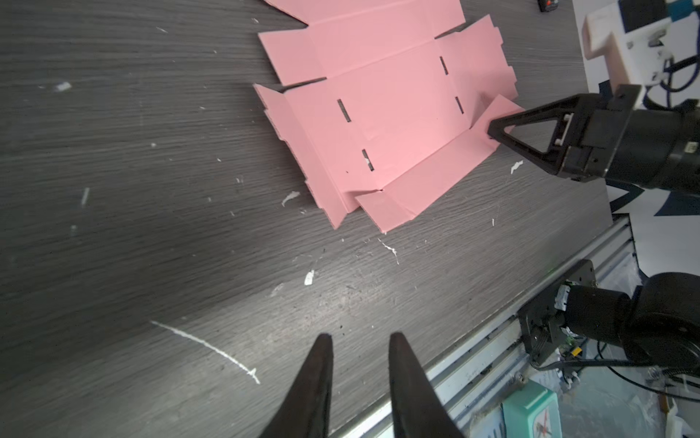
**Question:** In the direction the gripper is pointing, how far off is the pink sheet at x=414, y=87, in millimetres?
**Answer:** 215 mm

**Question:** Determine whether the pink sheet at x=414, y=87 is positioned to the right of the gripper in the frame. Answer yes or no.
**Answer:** yes

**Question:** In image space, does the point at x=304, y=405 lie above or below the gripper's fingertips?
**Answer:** below

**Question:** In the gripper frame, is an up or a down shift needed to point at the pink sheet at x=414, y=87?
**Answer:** up

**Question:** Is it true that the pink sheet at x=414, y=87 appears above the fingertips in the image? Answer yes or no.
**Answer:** yes

